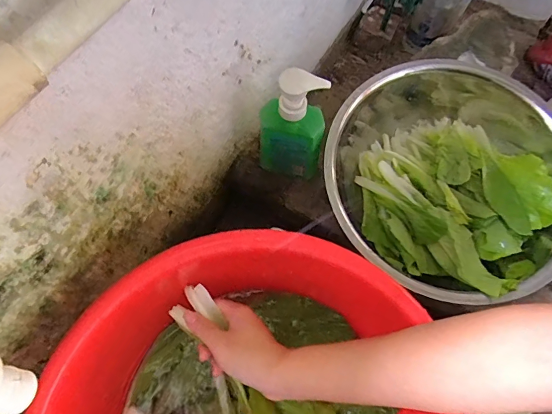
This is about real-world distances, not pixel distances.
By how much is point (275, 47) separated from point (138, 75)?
0.279m

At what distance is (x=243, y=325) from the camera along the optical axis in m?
0.382

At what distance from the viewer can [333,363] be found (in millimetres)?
325

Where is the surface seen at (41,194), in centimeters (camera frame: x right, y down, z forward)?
(-17.3, -1.0, 29.2)

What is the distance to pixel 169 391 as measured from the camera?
0.454 metres

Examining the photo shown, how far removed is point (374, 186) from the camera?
59.1 centimetres

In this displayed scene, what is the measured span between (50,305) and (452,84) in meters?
0.603

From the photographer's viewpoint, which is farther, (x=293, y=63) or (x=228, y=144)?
(x=293, y=63)

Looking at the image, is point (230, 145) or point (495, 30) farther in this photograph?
point (495, 30)

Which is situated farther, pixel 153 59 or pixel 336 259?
pixel 336 259

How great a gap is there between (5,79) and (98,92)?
0.114 meters

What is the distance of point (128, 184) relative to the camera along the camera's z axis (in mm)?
390

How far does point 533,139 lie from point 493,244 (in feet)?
0.663

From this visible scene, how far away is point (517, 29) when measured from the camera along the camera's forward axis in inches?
34.38

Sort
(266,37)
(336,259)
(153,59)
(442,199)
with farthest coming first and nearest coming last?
(442,199)
(266,37)
(336,259)
(153,59)

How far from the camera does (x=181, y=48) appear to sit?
34.9 centimetres

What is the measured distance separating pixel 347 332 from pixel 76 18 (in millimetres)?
417

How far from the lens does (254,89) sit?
0.558m

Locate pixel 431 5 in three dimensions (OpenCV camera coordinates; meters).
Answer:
(0.315, -0.409, 0.783)

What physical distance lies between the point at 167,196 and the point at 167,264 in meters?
0.144

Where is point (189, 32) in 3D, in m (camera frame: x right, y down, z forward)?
(-0.077, -0.155, 0.345)

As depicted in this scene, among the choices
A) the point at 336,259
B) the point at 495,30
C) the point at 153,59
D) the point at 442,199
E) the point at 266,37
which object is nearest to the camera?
the point at 153,59

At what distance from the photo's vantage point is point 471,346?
11.03 inches
